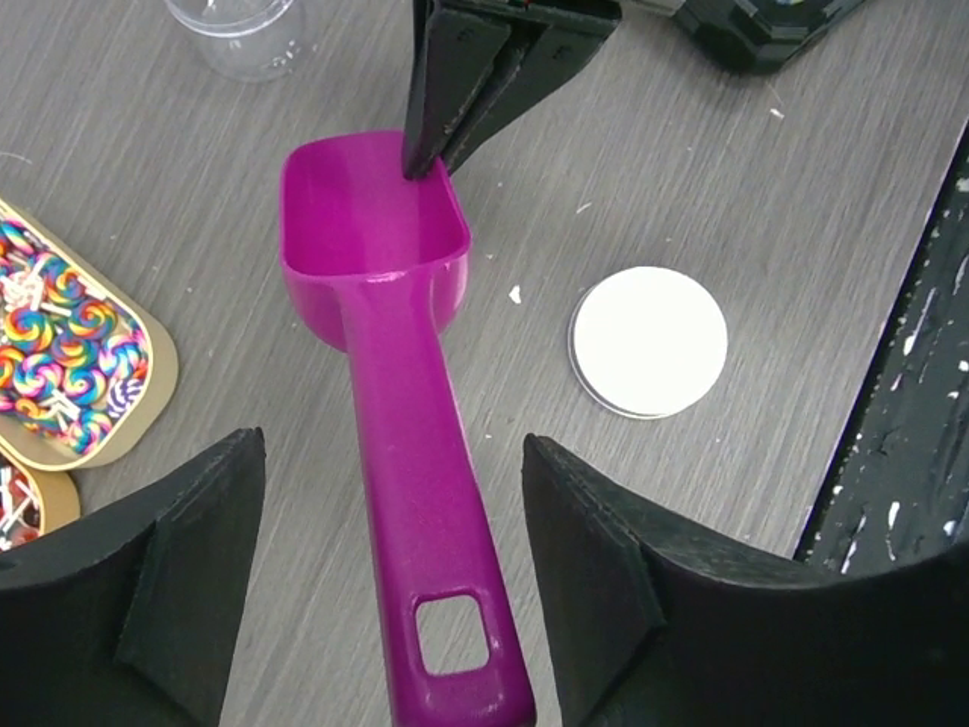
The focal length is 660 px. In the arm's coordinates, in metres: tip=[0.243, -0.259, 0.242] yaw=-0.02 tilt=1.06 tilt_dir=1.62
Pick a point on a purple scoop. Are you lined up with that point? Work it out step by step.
Purple scoop: pixel (403, 394)
Going straight down, the gripper lands at: (391, 446)
Offset right in the image ≈ 0.005 m
Offset up in the image ≈ 0.010 m
Image right, in the arm's axes = (cos(yaw), sin(yaw)) = (cos(-0.02), sin(-0.02)) = (1.000, -0.020)
Image up, in the arm's axes = (-sin(yaw), cos(yaw)) = (0.020, 1.000)
Move = offset right × image right + offset up × image up = 0.005 × (1.000, -0.020) + 0.010 × (0.020, 1.000) = (0.005, 0.010) m
Target = tip + move = (0.243, -0.259) + (0.005, 0.010) = (0.248, -0.249) m
Distance to move = √(0.005² + 0.010²) = 0.011 m
Lined up (within 0.02 m)? 0.011 < 0.02, so yes
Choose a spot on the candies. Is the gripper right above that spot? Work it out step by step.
Candies: pixel (26, 341)
Going straight down, the gripper lands at: (391, 446)
Offset right in the image ≈ -0.240 m
Offset up in the image ≈ 0.074 m
Image right, in the arm's axes = (cos(yaw), sin(yaw)) = (cos(-0.02), sin(-0.02)) = (1.000, -0.020)
Image up, in the arm's axes = (-sin(yaw), cos(yaw)) = (0.020, 1.000)
Move = offset right × image right + offset up × image up = -0.240 × (1.000, -0.020) + 0.074 × (0.020, 1.000) = (-0.239, 0.079) m
Target = tip + move = (0.243, -0.259) + (-0.239, 0.079) = (0.004, -0.180) m
Distance to move = √((-0.239)² + 0.079²) = 0.252 m
Lined up (within 0.02 m)? 0.252 ≥ 0.02, so no
